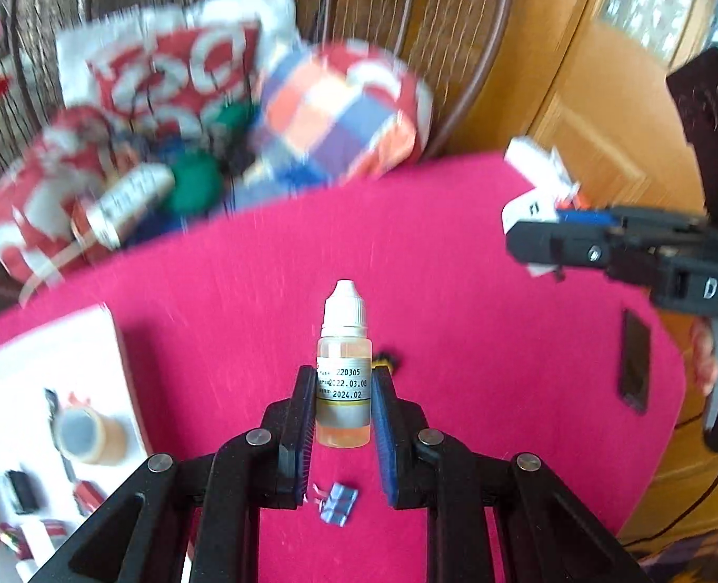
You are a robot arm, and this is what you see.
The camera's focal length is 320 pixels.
What distance separates the spot at pixel (562, 80) from the camera, in inches?
16.8
Distance, the spot at pixel (499, 166) to the white tray at pixel (98, 344), in inches?
24.5
Which is nearer to the camera, would you say: the blue clip at pixel (338, 503) or the spot at pixel (333, 131)?
blue clip at pixel (338, 503)
i need the depth for the white tray at pixel (98, 344)
(in inches)
9.2
Estimate the camera's range to the red table at pixel (450, 292). (in inches)
13.2
What distance is the dropper bottle at pixel (343, 370) from the camera at, in inches?
4.2
How far does the spot at pixel (87, 160) lie from the point of view of this shot, in inches?
12.2
